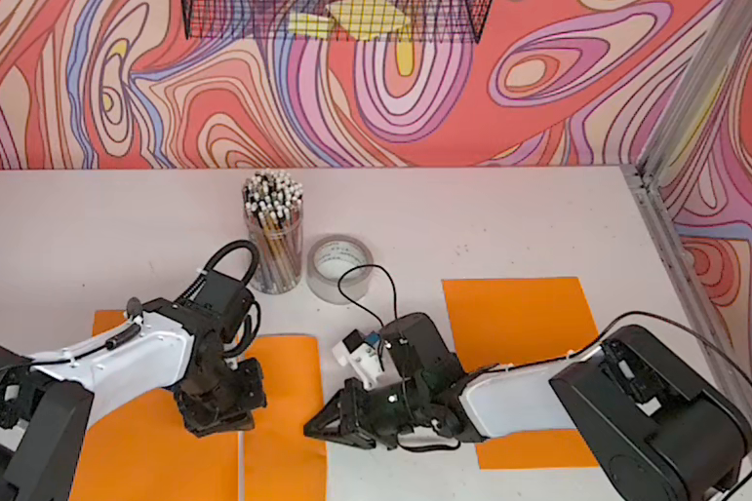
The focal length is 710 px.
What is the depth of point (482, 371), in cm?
74.5
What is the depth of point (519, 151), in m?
1.26
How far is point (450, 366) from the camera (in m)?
0.81
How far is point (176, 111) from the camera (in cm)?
118.1
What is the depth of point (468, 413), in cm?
72.7
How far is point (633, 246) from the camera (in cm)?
114.0
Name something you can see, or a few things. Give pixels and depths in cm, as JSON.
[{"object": "yellow sticky notes", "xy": [367, 13], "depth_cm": 93.3}]
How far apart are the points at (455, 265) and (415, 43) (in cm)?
34.8
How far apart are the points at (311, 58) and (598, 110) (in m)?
0.49
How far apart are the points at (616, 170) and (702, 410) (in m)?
0.80
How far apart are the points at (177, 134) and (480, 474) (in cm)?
71.0
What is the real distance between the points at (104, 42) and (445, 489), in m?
0.79
